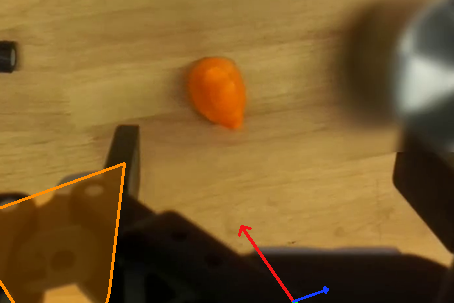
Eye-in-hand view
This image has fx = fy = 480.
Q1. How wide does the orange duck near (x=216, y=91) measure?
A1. 3.9cm.

